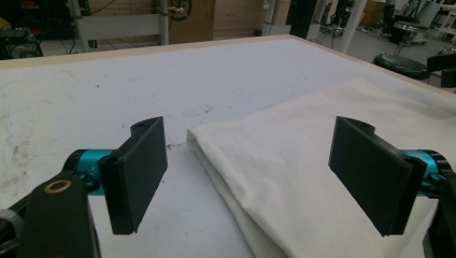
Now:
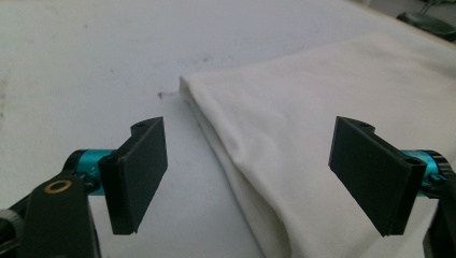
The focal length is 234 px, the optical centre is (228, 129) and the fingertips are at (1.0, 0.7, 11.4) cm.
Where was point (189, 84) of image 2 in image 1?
[196, 136]
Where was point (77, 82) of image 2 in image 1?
[93, 138]
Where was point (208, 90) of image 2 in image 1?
[213, 141]
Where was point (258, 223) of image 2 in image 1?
out of view
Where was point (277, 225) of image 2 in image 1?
out of view
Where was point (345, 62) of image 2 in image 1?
[333, 107]
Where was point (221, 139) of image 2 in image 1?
[228, 186]
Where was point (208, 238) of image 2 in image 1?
out of view
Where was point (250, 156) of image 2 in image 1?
[256, 200]
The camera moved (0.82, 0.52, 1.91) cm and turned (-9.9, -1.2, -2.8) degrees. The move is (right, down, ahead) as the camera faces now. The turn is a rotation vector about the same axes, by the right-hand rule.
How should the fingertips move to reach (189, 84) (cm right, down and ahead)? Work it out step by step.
In image 1: (196, 136)
Lens distortion: small
Corrected for the turn = (196, 136) rotated by (9.9, 1.2, 2.8) degrees = (201, 94)
Shift in x = 201 - 189 = 12 px
Pixels from centre = 201 - 228 = -27 px
Depth = (focal length * move right - pixels from centre * move ahead) / shift = (234 * 0.82 - (-27) * 1.91) / 12 = (191.88 - (-51.57)) / 12 = 243.45 / 12 = 20.3 cm
Right of the camera = (x - centre x) * depth / focal length = (189 - 228) * 20.3 / 234 = -3.4 cm
Down from the camera = (y - centre y) * depth / focal length = (84 - 129) * 20.3 / 234 = -3.9 cm
From the fingertips = (right, down, depth) - fingertips = (-3.4, -3.9, 20.3) - (1.0, 0.7, 11.4) = (-4.4, -4.6, 8.9) cm
Is that point where the fingertips would close? no
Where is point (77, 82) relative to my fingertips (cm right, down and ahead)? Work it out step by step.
In image 1: (93, 138)
Lens distortion: small
Corrected for the turn = (93, 138) rotated by (9.9, 1.2, 2.8) degrees = (99, 91)
Shift in x = 99 - 77 = 22 px
Pixels from centre = 99 - 228 = -129 px
Depth = (focal length * move right - pixels from centre * move ahead) / shift = (234 * 0.82 - (-129) * 1.91) / 22 = (191.88 - (-246.39)) / 22 = 438.27 / 22 = 19.9 cm
Right of the camera = (x - centre x) * depth / focal length = (77 - 228) * 19.9 / 234 = -12.8 cm
Down from the camera = (y - centre y) * depth / focal length = (82 - 129) * 19.9 / 234 = -4.0 cm
From the fingertips = (right, down, depth) - fingertips = (-12.8, -4.0, 19.9) - (1.0, 0.7, 11.4) = (-13.8, -4.7, 8.5) cm
Is that point where the fingertips would close? no
